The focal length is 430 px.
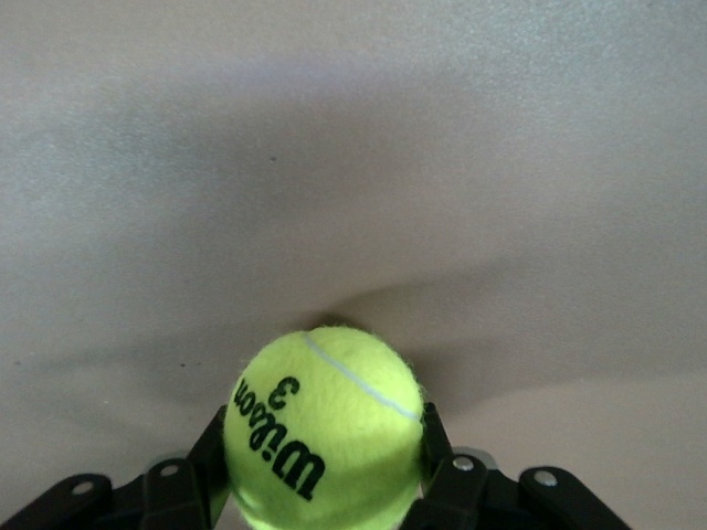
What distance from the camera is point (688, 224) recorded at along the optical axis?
0.141m

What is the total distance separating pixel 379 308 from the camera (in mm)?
158

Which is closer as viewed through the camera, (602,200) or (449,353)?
(602,200)

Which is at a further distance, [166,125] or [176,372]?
[176,372]

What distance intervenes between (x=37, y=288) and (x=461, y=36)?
0.571ft

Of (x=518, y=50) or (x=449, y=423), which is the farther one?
(x=449, y=423)

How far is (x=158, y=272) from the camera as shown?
0.156 meters

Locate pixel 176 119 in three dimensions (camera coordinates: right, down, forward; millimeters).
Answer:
(-57, -47, 135)

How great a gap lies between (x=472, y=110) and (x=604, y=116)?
40 millimetres

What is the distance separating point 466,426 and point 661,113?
0.432ft

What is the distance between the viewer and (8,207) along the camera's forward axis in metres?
0.149

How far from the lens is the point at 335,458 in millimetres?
113

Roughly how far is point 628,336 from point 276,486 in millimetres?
134

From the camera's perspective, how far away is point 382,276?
15.3 centimetres

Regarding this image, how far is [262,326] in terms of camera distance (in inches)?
6.42

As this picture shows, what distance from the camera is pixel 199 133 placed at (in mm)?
137

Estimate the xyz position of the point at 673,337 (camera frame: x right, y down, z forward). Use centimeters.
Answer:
(11.7, 2.6, 15.7)

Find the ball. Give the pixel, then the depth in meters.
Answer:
[327,431], 0.115 meters
